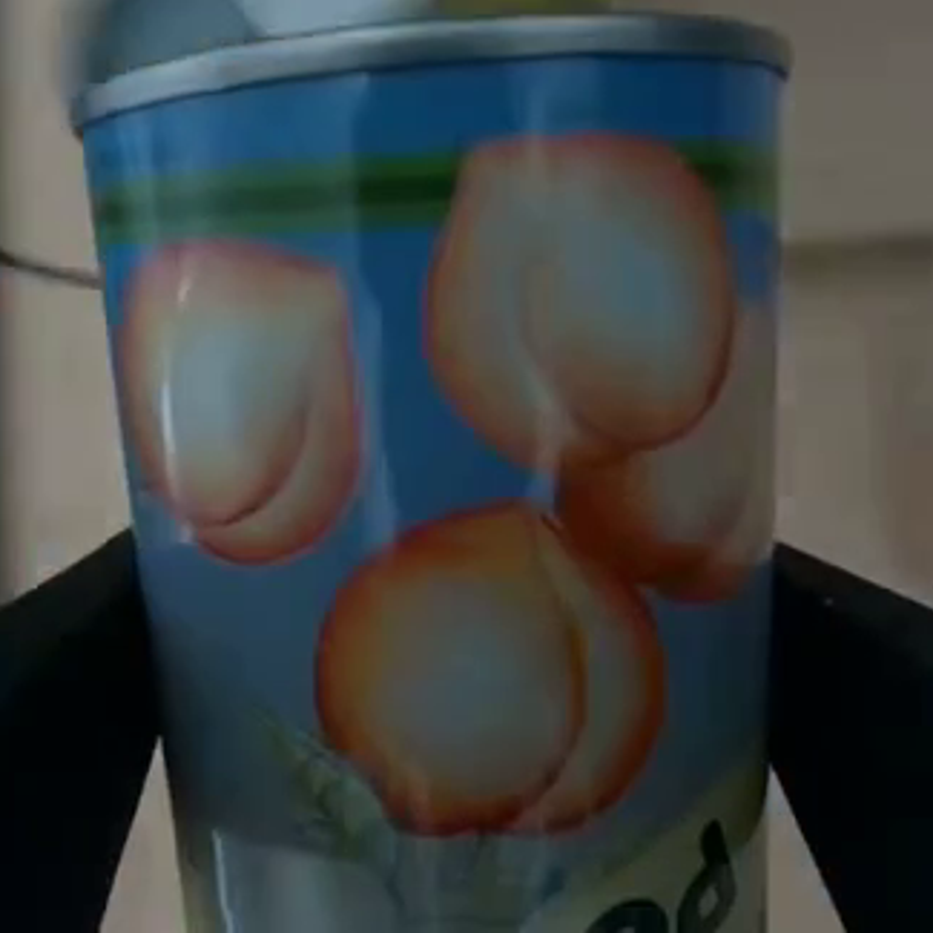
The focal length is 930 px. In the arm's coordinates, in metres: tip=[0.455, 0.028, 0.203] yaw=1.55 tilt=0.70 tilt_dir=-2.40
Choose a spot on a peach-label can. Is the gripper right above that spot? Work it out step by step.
Peach-label can: at (455, 475)
Going straight down, the gripper lands at: (474, 588)
Gap right in the picture ≈ 0.017 m (as if seen from straight overhead; perspective puts the point's pixel left of the landing spot)
Gap up in the picture ≈ 0.009 m
Picture right, in the arm's axes = (cos(yaw), sin(yaw)) = (cos(1.55), sin(1.55)) = (0.021, 1.000)
Picture up, in the arm's axes = (-sin(yaw), cos(yaw)) = (-1.000, 0.021)
Move = gap right × picture right + gap up × picture up = 0.017 × (0.021, 1.000) + 0.009 × (-1.000, 0.021) = (-0.009, 0.017) m
Goal = tip + move = (0.455, 0.028) + (-0.009, 0.017) = (0.446, 0.045) m
Length of the move = √((-0.009)² + 0.017²) = 0.019 m
Lined up (within 0.02 m)? 0.019 < 0.02, so yes
